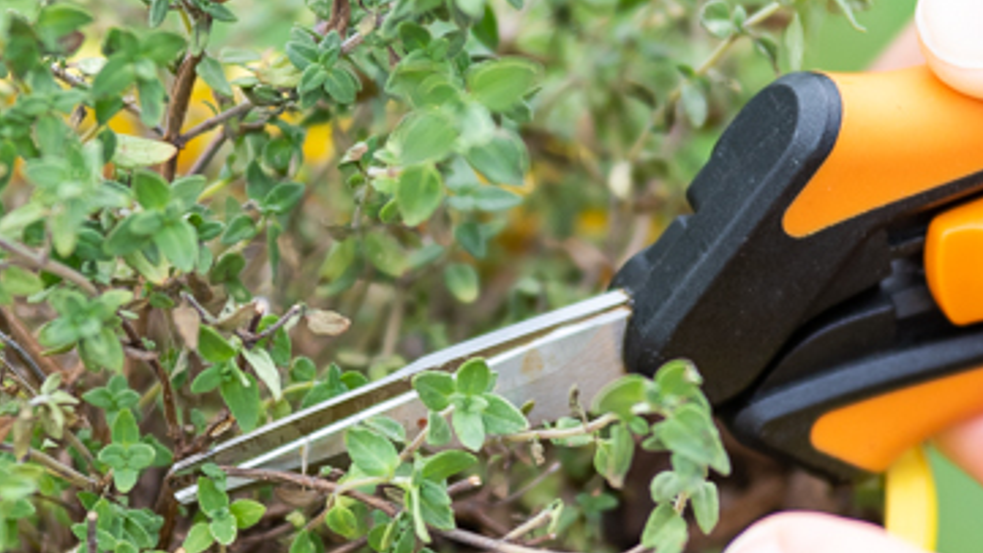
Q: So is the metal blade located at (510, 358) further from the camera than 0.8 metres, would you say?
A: No.
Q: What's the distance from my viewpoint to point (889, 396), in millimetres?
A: Estimated at 401 millimetres.
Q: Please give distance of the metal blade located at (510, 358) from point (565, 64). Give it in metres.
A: ~0.077 metres
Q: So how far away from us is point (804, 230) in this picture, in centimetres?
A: Close to 38.5 centimetres.
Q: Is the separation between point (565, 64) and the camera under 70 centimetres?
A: Yes.
